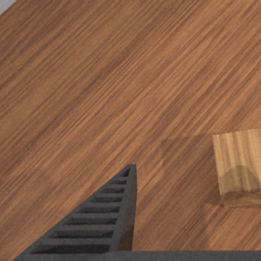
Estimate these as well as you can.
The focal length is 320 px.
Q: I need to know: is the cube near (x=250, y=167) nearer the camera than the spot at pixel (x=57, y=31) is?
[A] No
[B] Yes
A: [B]
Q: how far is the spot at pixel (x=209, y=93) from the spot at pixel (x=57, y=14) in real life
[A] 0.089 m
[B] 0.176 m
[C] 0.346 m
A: [B]
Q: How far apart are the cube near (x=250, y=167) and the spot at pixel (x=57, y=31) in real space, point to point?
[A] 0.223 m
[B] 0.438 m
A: [A]
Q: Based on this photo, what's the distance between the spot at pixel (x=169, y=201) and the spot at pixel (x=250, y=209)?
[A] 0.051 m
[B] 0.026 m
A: [A]
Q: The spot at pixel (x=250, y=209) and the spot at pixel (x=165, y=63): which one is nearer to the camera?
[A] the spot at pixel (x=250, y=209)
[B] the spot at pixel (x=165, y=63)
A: [A]
